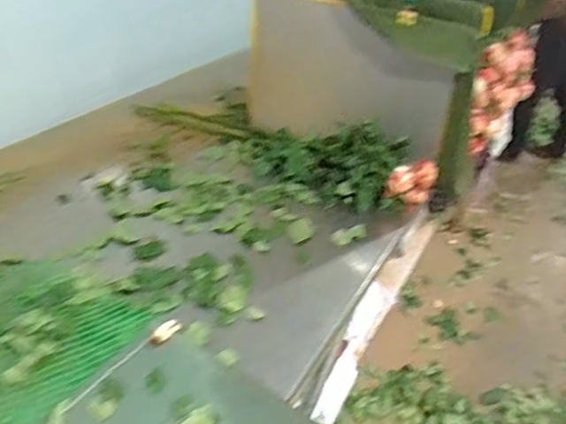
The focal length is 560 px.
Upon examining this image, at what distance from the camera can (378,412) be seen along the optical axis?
1.644 m

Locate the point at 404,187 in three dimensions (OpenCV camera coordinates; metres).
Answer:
(0.259, -0.052, 1.199)

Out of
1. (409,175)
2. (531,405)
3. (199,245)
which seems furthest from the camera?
(531,405)

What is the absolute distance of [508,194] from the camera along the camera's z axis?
8.288ft

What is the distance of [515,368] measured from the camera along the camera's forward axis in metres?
1.796

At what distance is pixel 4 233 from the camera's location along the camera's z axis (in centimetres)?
106.8

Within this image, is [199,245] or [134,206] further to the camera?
[134,206]

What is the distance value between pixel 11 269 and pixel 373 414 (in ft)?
3.601

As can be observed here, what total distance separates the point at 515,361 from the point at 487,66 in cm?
99.8

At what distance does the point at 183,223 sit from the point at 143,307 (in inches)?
10.01

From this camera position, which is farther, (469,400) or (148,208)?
(469,400)

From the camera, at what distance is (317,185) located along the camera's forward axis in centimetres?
131.5

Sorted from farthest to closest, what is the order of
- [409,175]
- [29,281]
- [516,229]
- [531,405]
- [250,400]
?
[516,229] → [531,405] → [409,175] → [29,281] → [250,400]

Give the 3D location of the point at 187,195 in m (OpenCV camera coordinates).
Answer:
(-0.208, -0.035, 1.222)

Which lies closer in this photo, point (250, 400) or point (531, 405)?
point (250, 400)

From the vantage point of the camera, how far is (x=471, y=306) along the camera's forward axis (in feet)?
6.455

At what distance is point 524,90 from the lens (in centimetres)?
154.1

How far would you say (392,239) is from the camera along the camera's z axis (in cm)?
120.0

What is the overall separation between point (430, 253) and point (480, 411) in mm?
699

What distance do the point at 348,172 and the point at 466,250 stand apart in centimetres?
119.3

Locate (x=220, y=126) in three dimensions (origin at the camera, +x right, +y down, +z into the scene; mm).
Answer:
(-155, -212, 1402)

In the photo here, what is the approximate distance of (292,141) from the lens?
1.324 m

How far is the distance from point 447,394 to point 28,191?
52.33 inches
